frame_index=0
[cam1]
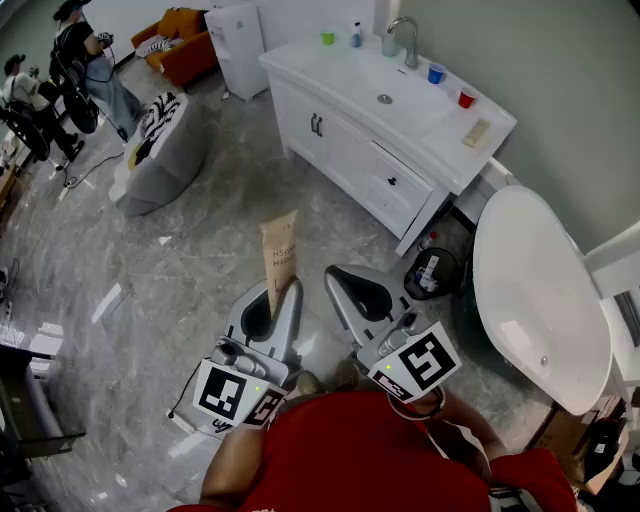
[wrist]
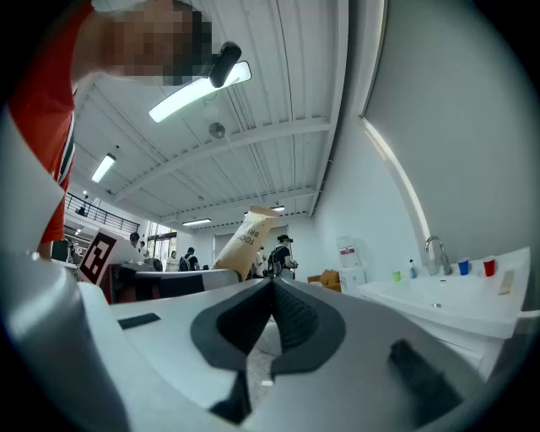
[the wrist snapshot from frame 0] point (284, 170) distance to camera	266 centimeters
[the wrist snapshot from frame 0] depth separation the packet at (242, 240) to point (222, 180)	260 centimeters
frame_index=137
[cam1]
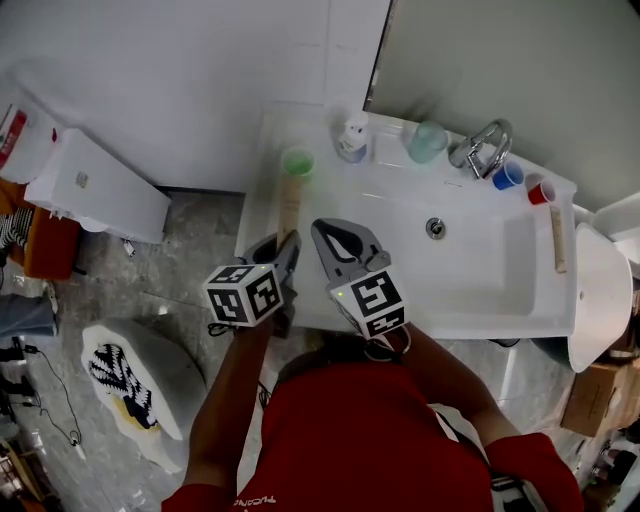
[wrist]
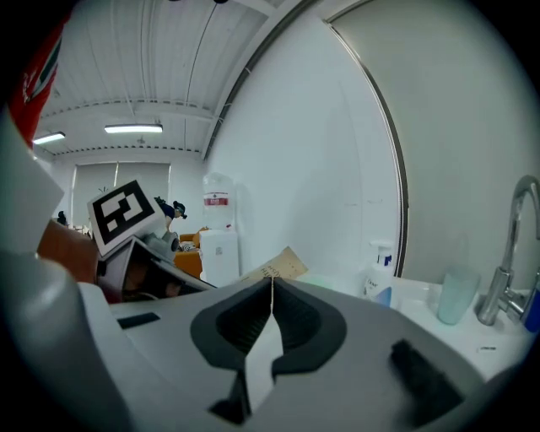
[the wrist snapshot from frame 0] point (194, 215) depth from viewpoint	380 centimeters
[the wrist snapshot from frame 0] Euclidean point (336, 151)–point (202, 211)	396 centimeters
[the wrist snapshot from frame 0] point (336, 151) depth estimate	196 centimeters
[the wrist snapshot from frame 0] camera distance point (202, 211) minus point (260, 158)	151 centimeters
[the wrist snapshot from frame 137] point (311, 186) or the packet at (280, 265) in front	the packet at (280, 265)
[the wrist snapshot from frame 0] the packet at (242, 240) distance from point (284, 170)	272 centimeters
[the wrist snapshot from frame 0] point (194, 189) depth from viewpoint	286 centimeters
